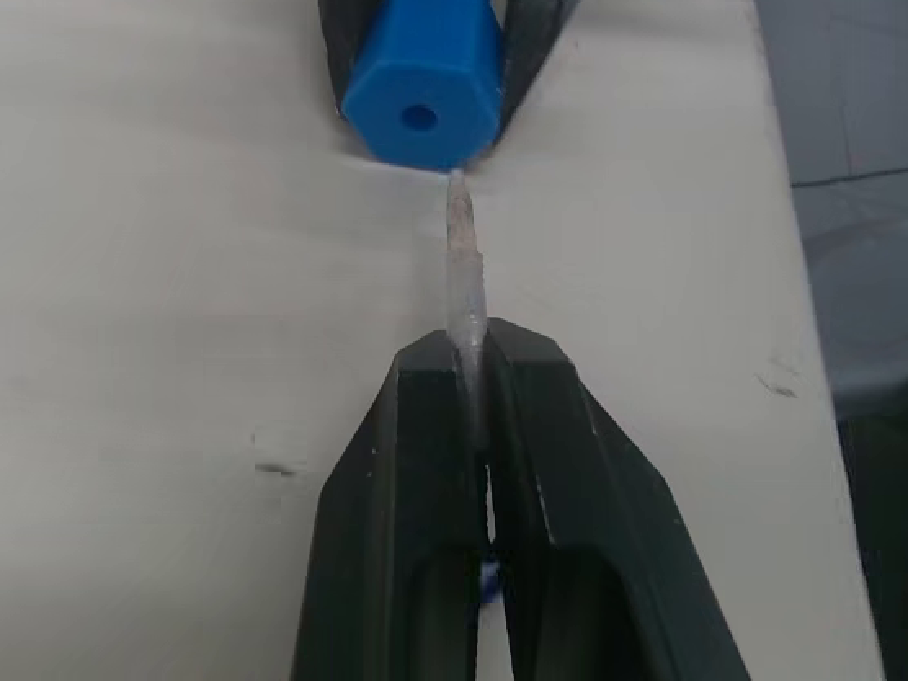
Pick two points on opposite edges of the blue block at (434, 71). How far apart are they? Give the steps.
Physical size: about 2.7 cm
Edges: (358, 60), (499, 81)
Size in pixels = sqrt((499 - 358)^2 + (81 - 60)^2) = 143 px
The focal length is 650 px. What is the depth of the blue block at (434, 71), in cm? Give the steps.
Distance = focal length * physical size / size in pixels = 650 * 2.7 / 143 = 12.3 cm
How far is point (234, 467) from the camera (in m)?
0.102
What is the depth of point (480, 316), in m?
0.092
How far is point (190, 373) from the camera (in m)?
0.109
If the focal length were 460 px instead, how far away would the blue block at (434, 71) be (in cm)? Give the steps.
Distance = focal length * physical size / size in pixels = 460 * 2.7 / 143 = 8.7 cm
